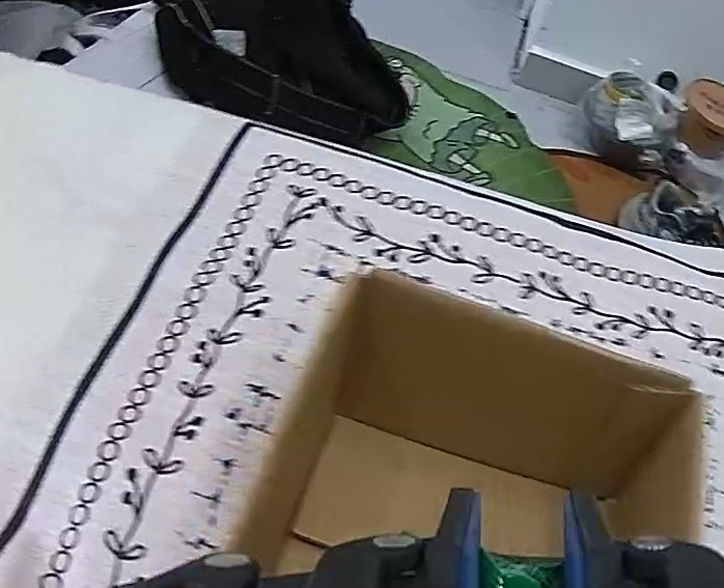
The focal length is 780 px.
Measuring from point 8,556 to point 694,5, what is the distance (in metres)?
1.287

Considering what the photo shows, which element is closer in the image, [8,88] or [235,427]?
[235,427]

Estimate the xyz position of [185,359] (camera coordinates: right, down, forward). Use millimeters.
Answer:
(-86, 30, 364)

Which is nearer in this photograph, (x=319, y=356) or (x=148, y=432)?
(x=319, y=356)

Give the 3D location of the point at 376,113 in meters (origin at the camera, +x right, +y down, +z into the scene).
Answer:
(0.015, -0.255, 1.078)

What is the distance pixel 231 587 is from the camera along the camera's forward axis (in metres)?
0.091

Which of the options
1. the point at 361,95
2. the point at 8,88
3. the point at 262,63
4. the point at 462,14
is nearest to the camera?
the point at 8,88

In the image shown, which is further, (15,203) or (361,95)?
(361,95)

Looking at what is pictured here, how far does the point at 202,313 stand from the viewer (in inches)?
15.10

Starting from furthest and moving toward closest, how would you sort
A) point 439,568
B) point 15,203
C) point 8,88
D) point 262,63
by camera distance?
point 262,63 → point 8,88 → point 15,203 → point 439,568

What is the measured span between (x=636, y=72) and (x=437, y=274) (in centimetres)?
104.5

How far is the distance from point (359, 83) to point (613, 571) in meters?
1.024

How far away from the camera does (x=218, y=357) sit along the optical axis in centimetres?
36.7

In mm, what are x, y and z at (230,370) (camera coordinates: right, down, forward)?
(-63, 36, 363)

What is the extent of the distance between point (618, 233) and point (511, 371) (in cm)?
19.9

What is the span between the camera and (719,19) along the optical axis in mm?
1174

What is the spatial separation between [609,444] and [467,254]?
0.520 ft

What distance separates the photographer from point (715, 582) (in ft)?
0.268

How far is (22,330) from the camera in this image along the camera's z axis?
1.183ft

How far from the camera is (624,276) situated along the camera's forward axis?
1.456 feet

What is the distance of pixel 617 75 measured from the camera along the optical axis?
1.187 metres

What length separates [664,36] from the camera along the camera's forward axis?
123.4 cm

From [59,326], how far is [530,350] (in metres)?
0.230
